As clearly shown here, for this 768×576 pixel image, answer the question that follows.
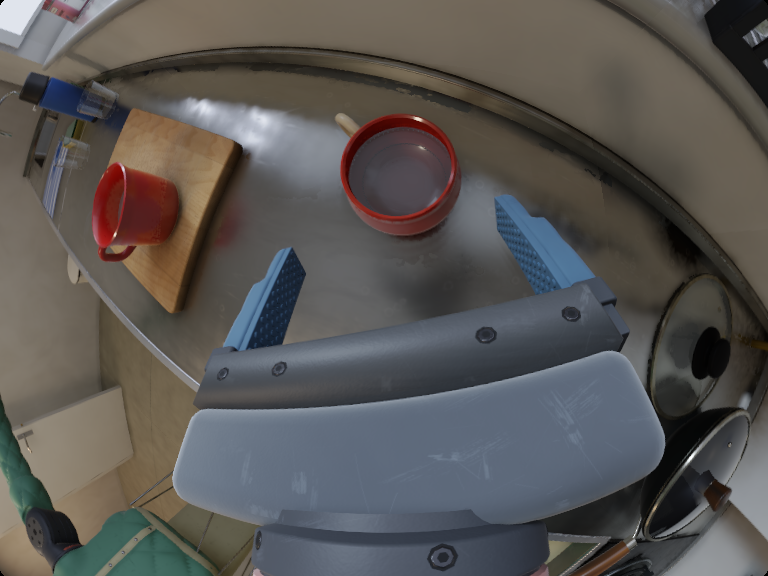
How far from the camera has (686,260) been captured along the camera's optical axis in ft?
0.724

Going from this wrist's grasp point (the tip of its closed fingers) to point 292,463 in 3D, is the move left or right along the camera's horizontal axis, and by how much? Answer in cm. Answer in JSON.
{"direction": "left", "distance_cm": 2.3}

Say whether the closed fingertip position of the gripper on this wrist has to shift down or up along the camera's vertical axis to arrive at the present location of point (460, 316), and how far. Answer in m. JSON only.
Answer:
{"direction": "down", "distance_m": 0.034}

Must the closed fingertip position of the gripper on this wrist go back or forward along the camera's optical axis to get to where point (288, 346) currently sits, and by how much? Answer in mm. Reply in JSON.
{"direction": "back", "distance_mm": 77}

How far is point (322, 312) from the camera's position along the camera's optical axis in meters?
0.305

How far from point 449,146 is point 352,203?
9.2cm

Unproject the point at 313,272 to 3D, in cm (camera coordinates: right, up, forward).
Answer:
(-7.6, 1.7, 30.3)

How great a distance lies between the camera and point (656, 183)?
19.9 cm

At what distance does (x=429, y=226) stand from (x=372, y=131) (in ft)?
0.316

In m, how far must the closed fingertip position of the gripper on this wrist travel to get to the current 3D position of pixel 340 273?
0.156

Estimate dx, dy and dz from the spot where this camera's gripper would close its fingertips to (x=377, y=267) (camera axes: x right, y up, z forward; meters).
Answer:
(-0.012, -0.007, 0.140)

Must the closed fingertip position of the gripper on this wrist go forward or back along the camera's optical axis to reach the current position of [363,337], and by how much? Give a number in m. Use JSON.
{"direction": "back", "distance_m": 0.082}

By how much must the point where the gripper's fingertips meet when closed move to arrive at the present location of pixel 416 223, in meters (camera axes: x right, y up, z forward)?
(0.021, 0.024, 0.073)

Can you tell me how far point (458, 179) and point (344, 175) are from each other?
93 millimetres

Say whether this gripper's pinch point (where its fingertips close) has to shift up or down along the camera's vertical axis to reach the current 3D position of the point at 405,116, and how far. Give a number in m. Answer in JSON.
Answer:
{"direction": "up", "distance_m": 0.110}

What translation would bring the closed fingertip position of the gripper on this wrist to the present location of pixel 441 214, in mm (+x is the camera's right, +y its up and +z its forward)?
(42, 33, 78)

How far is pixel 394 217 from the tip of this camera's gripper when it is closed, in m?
0.066

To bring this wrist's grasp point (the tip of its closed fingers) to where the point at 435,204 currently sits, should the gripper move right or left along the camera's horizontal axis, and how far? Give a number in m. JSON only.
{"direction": "right", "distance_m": 0.033}

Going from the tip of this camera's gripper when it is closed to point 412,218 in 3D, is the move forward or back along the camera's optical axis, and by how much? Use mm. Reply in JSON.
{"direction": "forward", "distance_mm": 59}

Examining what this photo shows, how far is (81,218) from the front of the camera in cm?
40.5
